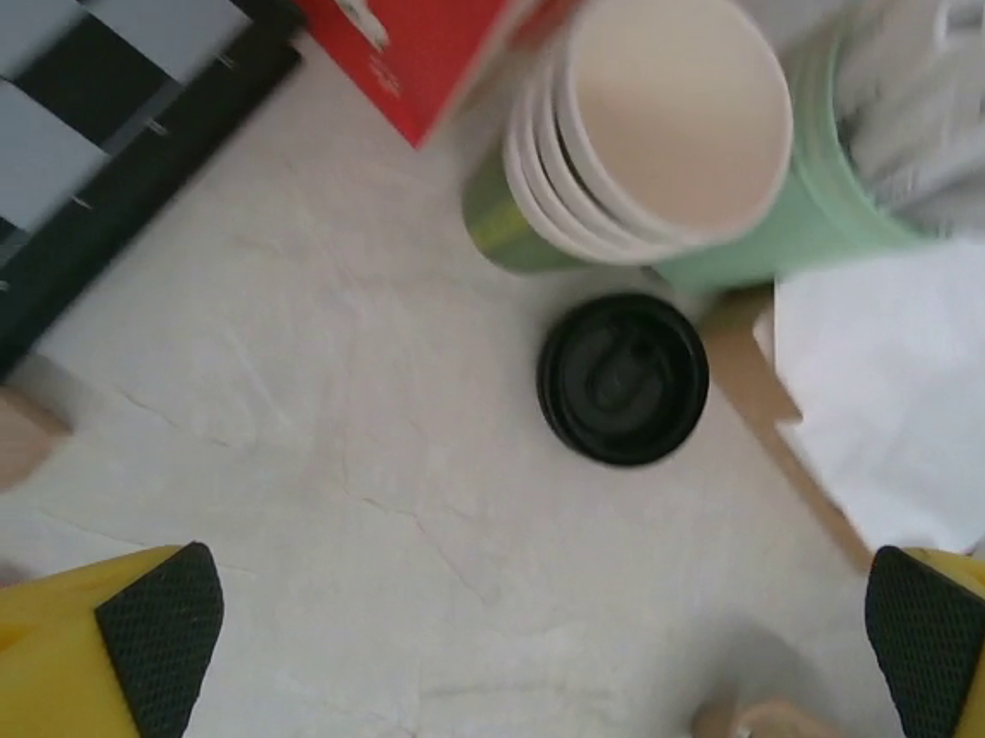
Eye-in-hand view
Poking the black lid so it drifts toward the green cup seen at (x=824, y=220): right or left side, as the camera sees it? left
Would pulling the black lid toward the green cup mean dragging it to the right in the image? yes
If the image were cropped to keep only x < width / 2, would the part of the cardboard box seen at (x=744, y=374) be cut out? yes
